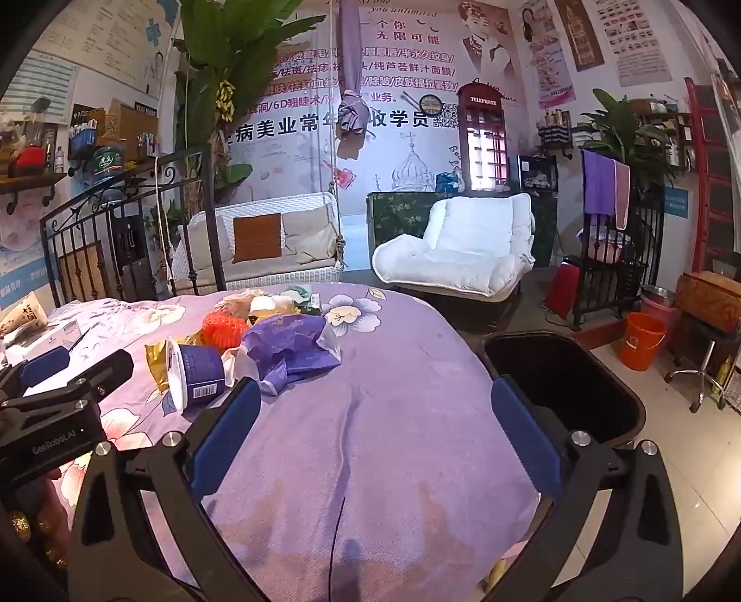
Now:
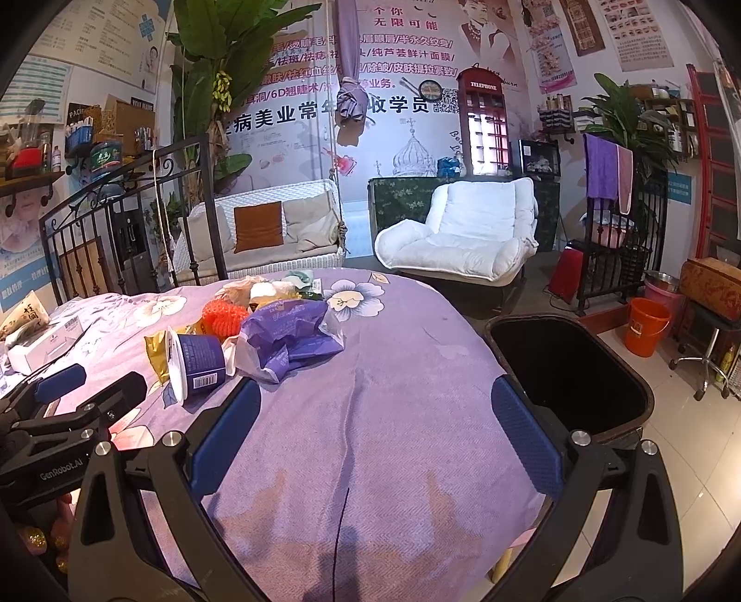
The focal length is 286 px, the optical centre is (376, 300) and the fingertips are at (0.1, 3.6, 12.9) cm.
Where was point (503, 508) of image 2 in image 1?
[493, 520]
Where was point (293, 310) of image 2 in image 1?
[292, 324]
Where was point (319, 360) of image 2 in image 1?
[316, 374]
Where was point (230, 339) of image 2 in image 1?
[230, 350]
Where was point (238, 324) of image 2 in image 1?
[237, 337]
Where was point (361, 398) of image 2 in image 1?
[357, 413]
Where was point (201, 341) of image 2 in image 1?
[201, 352]
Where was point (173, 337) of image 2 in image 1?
[174, 347]
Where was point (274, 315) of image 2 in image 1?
[273, 329]
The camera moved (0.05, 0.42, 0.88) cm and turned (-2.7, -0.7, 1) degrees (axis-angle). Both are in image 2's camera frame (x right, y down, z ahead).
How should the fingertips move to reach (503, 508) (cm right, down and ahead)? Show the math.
Match in image 1: (493, 520)
Lens distortion: too large to triangulate
Depth: about 13.5 cm
Right of the camera: about 8.2 cm
Down from the camera: about 13.5 cm
From the fingertips = (right, down, depth) - fingertips = (8.2, 13.5, 13.5) - (0.1, 3.6, 12.9) = (8.1, 9.9, 0.6) cm
Between the fingers? no
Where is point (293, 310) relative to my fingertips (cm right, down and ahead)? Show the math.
Match in image 1: (292, 324)
Lens distortion: small
Without the rotation = (292, 324) rotated by (2.7, 0.7, -1) degrees = (296, 312)
Disparity in x = 296 - 293 = 3 px, too small to triangulate
Depth: about 34.6 cm
Right of the camera: about -10.3 cm
Down from the camera: about 1.2 cm
From the fingertips = (right, down, depth) - fingertips = (-10.3, 1.2, 34.6) - (0.1, 3.6, 12.9) = (-10.4, -2.4, 21.7) cm
Between the fingers? no
